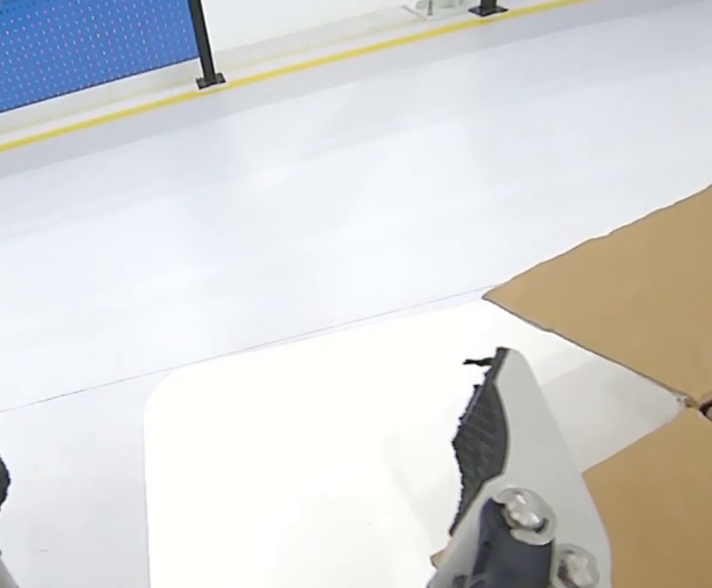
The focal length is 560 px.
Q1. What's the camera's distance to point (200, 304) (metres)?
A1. approximately 1.496 metres

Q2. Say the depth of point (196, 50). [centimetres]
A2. approximately 261.3 centimetres

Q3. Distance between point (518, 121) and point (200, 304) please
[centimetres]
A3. approximately 136.8 centimetres

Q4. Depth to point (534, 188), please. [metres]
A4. approximately 1.873 metres

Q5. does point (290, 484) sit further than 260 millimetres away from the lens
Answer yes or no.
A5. yes

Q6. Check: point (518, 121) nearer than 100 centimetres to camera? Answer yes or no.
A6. no

